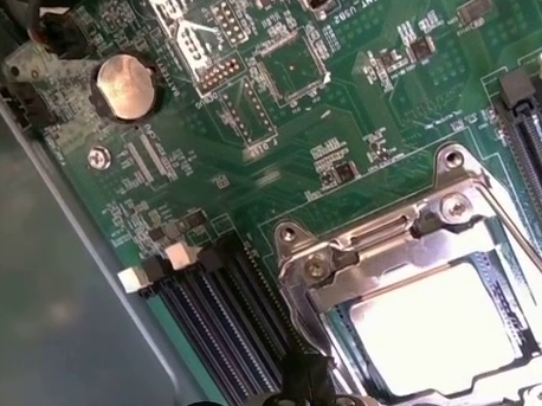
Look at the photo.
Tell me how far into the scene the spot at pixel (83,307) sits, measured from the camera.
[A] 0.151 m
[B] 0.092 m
A

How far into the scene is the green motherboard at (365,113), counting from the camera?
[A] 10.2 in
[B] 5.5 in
B

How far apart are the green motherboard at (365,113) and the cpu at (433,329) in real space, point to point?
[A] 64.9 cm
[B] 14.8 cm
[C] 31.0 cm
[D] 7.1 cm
D

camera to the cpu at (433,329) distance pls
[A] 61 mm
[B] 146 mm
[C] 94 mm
B

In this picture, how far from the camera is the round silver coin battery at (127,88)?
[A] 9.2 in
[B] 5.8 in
B

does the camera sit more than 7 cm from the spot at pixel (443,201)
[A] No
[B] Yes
B

